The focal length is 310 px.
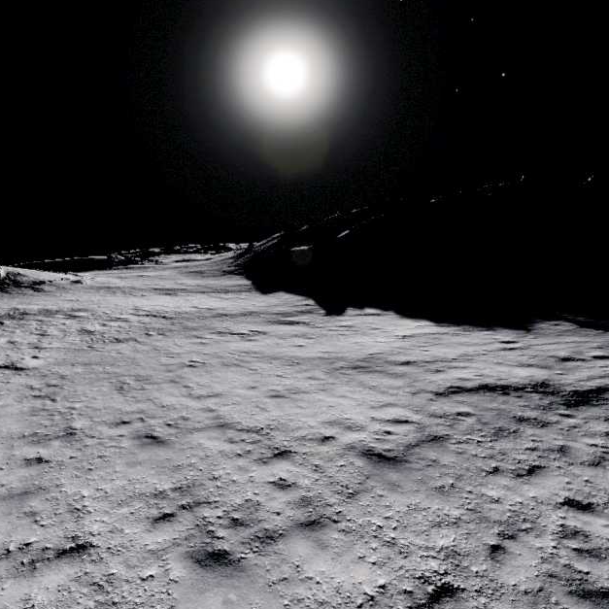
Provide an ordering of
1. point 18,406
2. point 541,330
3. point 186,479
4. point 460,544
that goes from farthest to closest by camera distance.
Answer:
point 541,330
point 18,406
point 186,479
point 460,544

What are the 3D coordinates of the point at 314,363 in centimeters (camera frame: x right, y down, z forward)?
(45, 272, 1404)

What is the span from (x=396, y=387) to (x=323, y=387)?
2.69 m

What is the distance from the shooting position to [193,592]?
4547 millimetres

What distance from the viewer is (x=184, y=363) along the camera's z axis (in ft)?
45.9

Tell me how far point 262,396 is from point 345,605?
268 inches

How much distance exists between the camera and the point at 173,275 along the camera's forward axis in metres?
57.6

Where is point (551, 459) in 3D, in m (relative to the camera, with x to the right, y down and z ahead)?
(5.86, 3.71, 7.34)

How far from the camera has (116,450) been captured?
25.5 ft

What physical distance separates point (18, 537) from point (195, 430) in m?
3.83

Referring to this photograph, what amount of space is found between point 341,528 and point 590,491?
527 cm

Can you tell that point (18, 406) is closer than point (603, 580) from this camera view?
No

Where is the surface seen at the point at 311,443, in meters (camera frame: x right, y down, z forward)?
(0.18, 3.67, 8.16)

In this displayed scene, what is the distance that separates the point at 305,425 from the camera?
9.00 metres

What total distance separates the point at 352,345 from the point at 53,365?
13626 mm

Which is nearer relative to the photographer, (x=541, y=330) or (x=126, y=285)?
(x=541, y=330)

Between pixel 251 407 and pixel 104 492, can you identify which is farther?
pixel 251 407

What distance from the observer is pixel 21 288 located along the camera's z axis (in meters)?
34.7

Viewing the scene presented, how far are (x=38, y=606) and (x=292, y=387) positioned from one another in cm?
805

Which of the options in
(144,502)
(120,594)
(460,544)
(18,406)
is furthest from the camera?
(18,406)

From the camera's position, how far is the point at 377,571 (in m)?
4.88

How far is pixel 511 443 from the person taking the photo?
8022 millimetres

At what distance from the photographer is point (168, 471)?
23.2 ft
